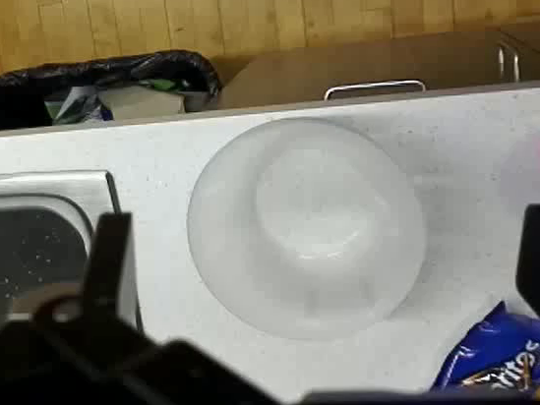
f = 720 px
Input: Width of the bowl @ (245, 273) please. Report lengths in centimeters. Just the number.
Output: 21.4
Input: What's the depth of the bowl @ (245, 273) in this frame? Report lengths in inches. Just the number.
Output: 27.5
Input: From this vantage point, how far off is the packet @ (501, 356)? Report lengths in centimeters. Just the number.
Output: 66.5
